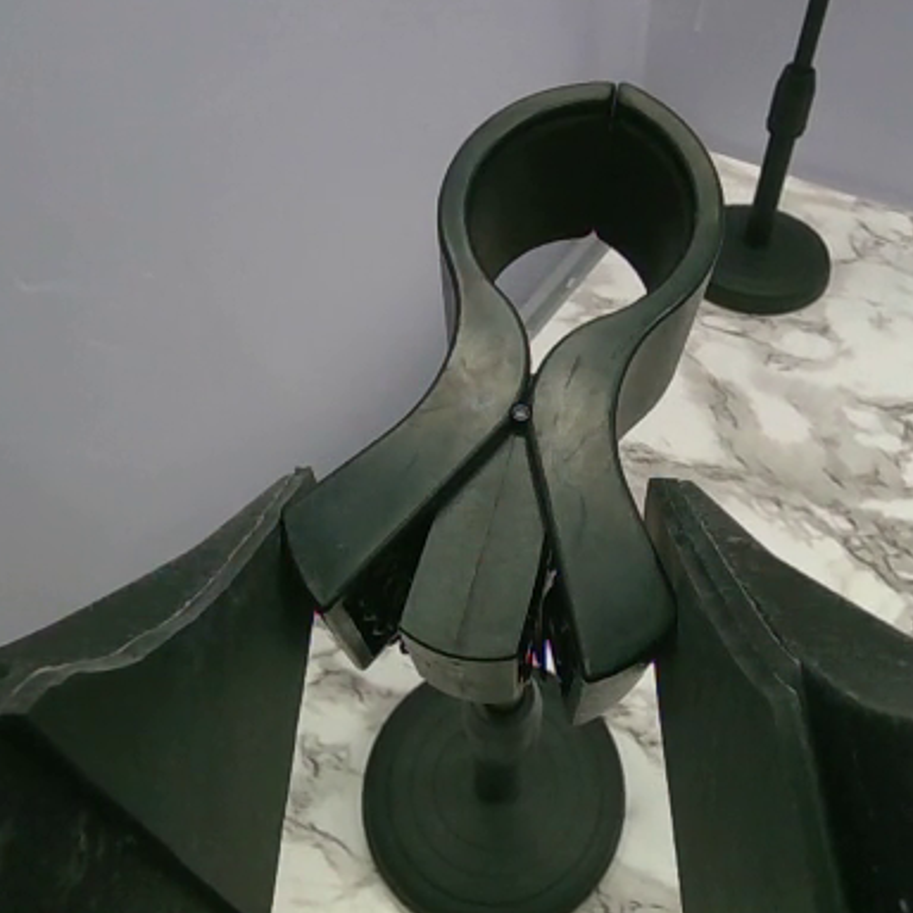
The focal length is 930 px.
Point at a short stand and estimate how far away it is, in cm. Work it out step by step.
Position in the image: (493, 807)
Edge pixels: (364, 821), (625, 799)
Size in the image = sqrt((625 - 364)^2 + (821 - 799)^2) = 262 px
True size ≈ 10.9 cm
Distance = focal length * true size / size in the image = 930 * 10.9 / 262 = 38.7 cm
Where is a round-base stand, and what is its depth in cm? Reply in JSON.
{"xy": [766, 279], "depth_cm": 63.3}
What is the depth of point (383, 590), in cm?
12.8
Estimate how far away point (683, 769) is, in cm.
11.9
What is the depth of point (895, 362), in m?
0.60
